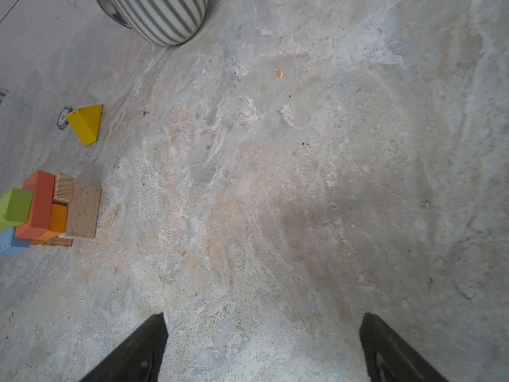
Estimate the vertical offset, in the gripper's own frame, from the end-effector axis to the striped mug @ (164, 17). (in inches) up 6 inches
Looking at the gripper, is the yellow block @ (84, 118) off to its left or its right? left
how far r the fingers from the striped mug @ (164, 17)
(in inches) 11 inches
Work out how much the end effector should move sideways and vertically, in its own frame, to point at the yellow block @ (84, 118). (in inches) left 9 inches, up 2 inches
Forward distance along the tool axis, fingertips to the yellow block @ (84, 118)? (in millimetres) 256 millimetres
